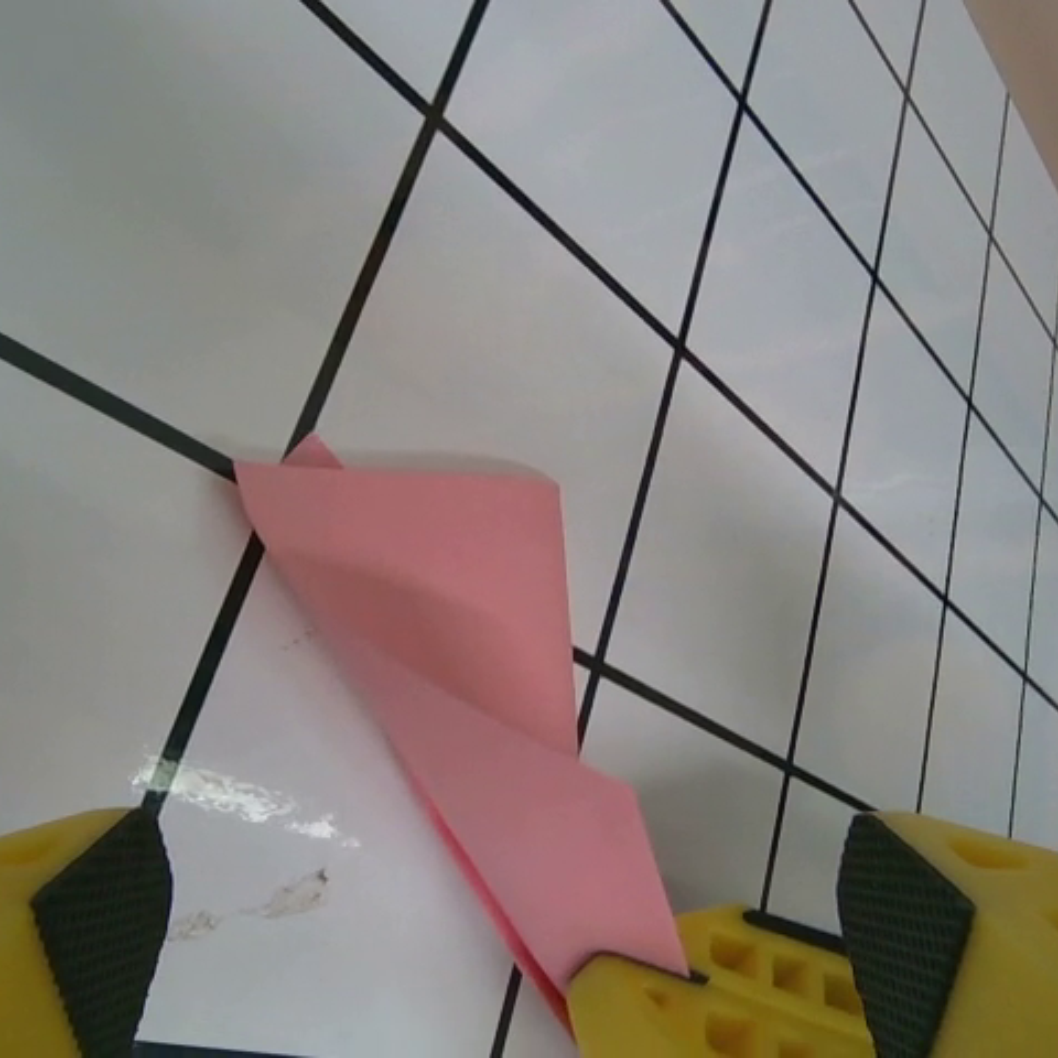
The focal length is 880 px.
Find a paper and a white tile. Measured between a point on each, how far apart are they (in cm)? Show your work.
Paper: at (424, 574), depth ≈ 19.1 cm
White tile: at (587, 98), depth ≈ 24.1 cm
Gap across the image ≈ 13.6 cm
Depth gap = 24.1 - 19.1 = 5.0 cm
Straight-line distance = sqrt(gap across the image^2 + depth gap^2) = sqrt(13.6^2 + 5.0^2) = 14.5 cm
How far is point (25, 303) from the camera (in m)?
0.144
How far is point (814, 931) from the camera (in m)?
0.195
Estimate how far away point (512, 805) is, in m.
0.187
